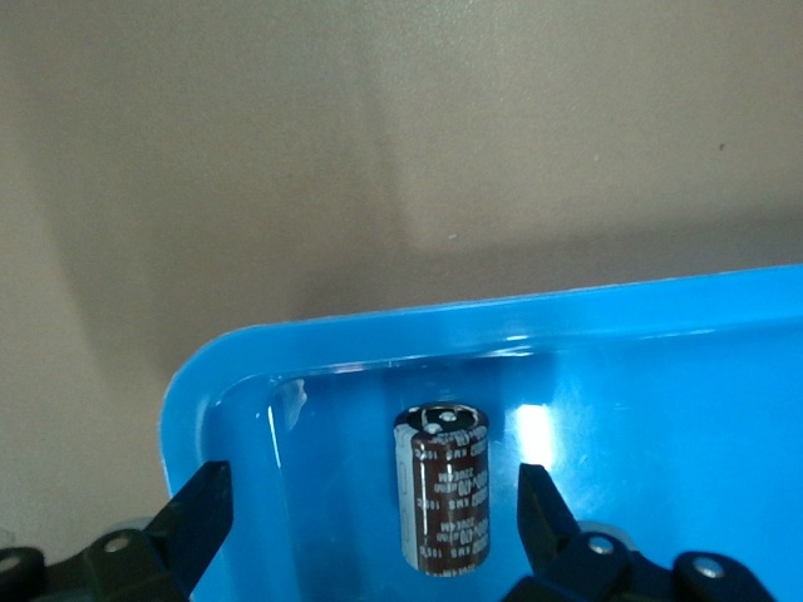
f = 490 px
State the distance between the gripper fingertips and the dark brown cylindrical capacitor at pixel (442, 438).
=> I estimate 38mm.
